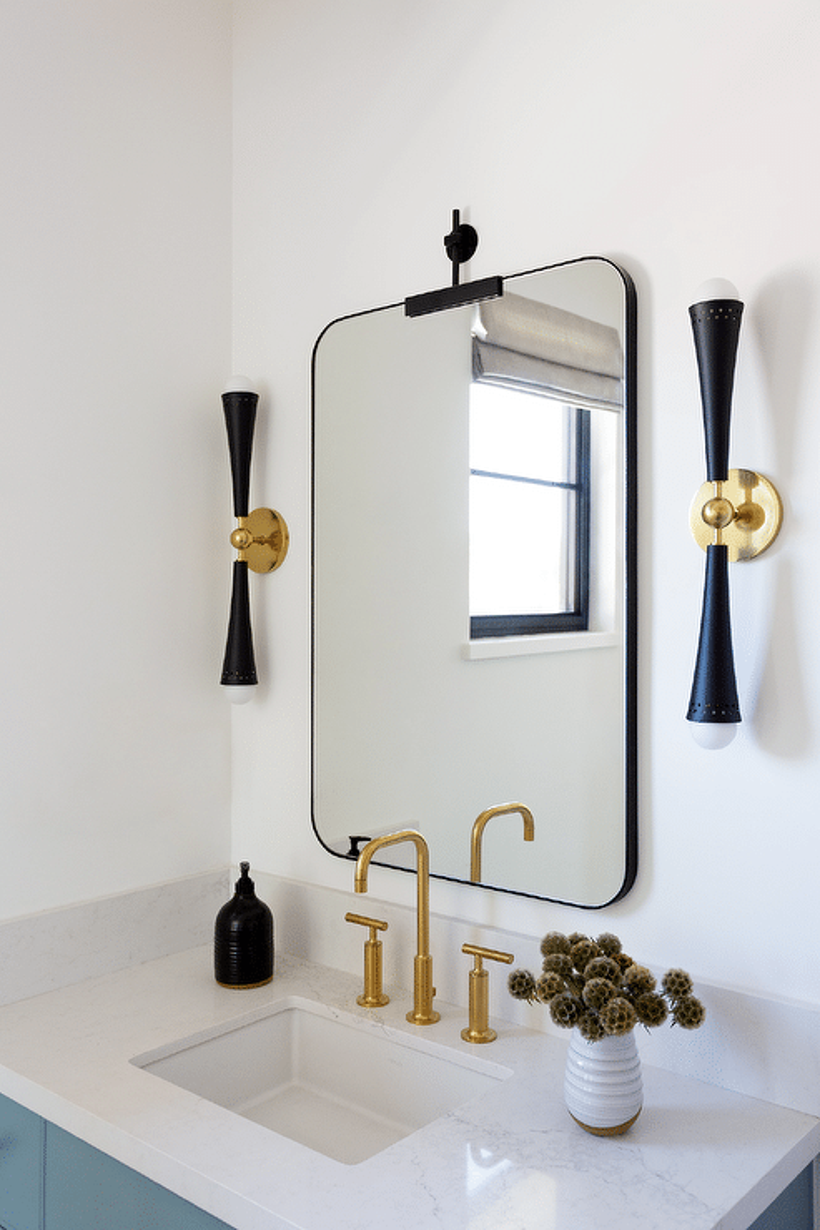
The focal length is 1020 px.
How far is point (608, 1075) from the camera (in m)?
1.114
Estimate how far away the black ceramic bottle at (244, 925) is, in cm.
157.3
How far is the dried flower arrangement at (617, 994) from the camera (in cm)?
112.3
